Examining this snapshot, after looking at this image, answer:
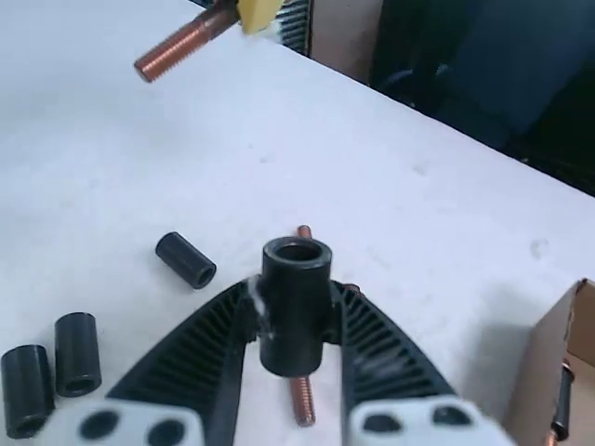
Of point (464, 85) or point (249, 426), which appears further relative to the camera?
point (464, 85)

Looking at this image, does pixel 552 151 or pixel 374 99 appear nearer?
pixel 374 99

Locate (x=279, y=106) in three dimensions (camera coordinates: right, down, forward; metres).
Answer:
(-0.025, -0.111, 0.396)

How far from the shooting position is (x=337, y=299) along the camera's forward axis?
114mm

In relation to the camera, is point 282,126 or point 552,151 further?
point 552,151

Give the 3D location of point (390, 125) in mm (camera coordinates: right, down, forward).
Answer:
(83, -96, 415)

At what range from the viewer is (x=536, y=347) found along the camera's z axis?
23.9 cm

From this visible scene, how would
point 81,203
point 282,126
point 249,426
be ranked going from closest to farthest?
point 249,426 → point 81,203 → point 282,126

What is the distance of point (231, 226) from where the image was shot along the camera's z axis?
274 mm

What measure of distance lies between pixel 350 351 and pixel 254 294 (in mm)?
32

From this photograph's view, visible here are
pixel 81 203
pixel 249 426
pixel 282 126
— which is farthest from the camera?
pixel 282 126

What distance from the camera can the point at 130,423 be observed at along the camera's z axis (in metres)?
0.072

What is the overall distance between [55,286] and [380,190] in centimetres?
23.1

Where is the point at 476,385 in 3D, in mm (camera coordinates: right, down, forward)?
(93, 88, 229)

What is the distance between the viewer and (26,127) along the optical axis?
0.985 feet

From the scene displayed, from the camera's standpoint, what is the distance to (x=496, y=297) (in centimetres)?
28.0

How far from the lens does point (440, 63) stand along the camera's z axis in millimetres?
497

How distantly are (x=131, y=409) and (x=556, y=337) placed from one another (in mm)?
220

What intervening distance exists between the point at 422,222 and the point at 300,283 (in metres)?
0.230

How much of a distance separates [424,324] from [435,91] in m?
0.350

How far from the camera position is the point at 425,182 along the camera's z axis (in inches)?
14.12

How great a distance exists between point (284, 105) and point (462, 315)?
24.8 cm

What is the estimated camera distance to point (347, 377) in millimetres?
89
